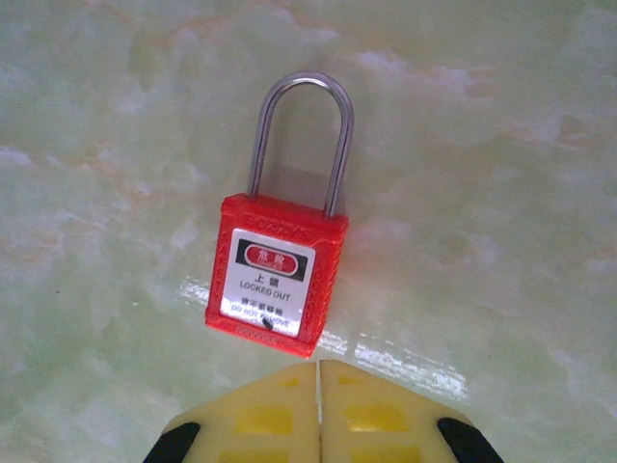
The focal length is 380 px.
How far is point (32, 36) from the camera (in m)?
0.143
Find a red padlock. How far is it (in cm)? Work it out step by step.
Pixel: (277, 258)
Opposite edges: (255, 341), (318, 73)
Size in the image = √((318 - 255)² + (341 - 73)²) = 275 px
Physical size ≈ 9.0 cm
Depth = focal length × physical size / size in the image = 380 × 9.0 / 275 = 12.4 cm
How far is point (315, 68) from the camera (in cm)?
12.2
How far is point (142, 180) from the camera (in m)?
0.144
